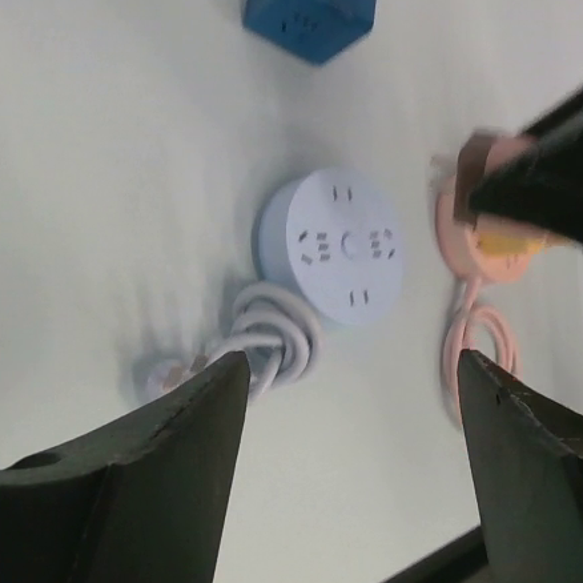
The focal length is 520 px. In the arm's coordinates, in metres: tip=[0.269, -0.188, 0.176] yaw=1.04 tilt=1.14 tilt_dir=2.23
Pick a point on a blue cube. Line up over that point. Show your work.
Blue cube: at (313, 16)
Where the gripper would land: (156, 364)
Offset right in the image ≈ 0.067 m
Offset up in the image ≈ 0.205 m
Image right, in the arm's axes = (cos(yaw), sin(yaw)) = (cos(1.04), sin(1.04)) = (0.506, 0.862)
Image up, in the arm's axes = (-sin(yaw), cos(yaw)) = (-0.862, 0.506)
Move = offset right * image right + offset up * image up = 0.067 * (0.506, 0.862) + 0.205 * (-0.862, 0.506) = (-0.143, 0.161) m
Target = tip + move = (0.269, -0.188) + (-0.143, 0.161) = (0.126, -0.027) m
Length of the move = sqrt((-0.143)^2 + 0.161^2) = 0.215 m
Lined up to begin with (within 0.02 m)? 0.215 >= 0.02, so no
